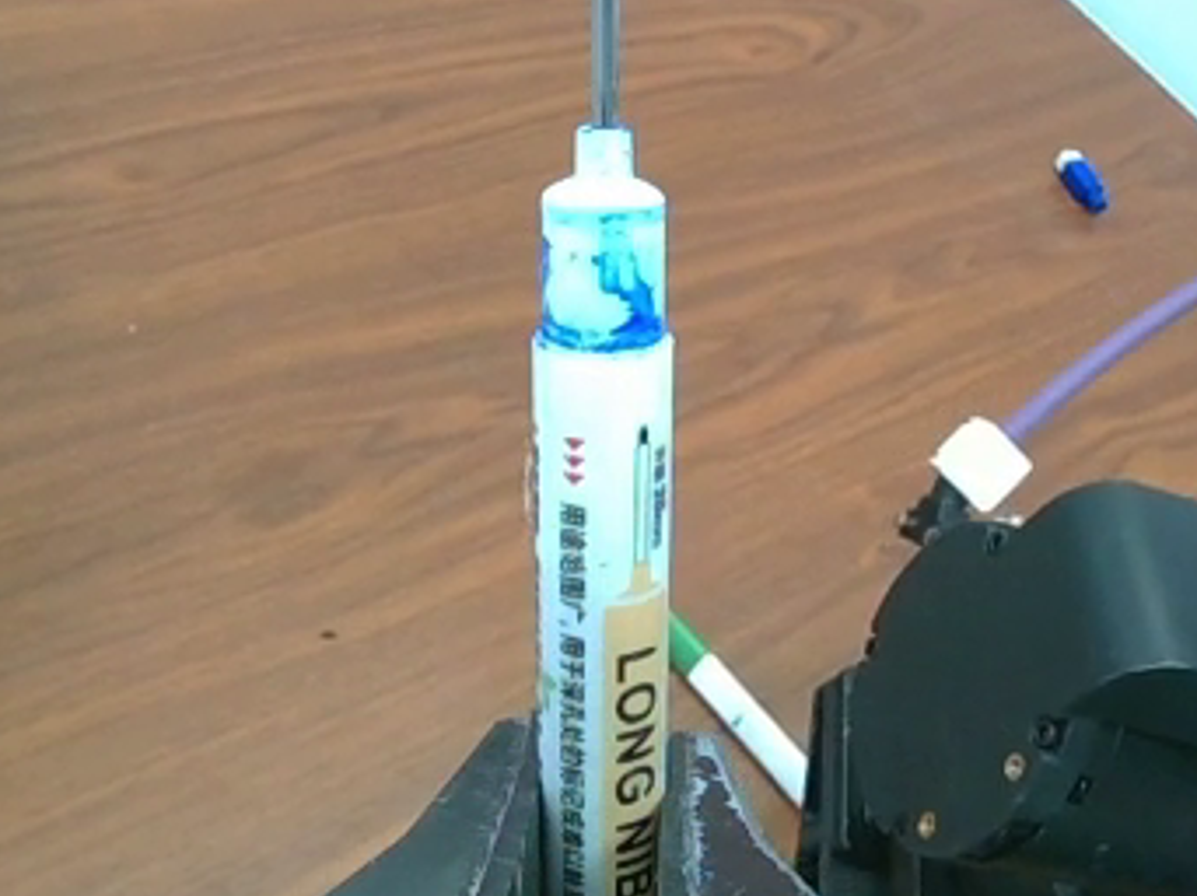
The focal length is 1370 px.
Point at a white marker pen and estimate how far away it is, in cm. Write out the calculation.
Location: (596, 593)
Endpoints: (537, 525), (670, 525)
Span in the image = 670 - 537 = 133 px
Real span ≈ 1.1 cm
Distance from the camera = focal length · real span / span in the image = 1370 · 1.1 / 133 = 11.3 cm
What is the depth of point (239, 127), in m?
0.592
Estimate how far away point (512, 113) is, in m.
0.647
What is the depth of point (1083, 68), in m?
0.820
